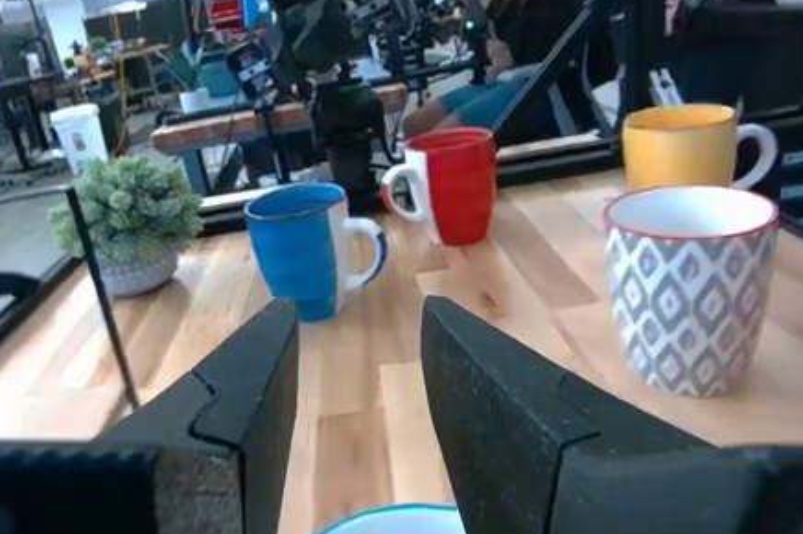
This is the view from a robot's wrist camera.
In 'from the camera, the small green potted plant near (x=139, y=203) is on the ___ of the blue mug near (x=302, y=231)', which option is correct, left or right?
left

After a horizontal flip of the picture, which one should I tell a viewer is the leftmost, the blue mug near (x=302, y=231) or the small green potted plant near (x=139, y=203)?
the blue mug

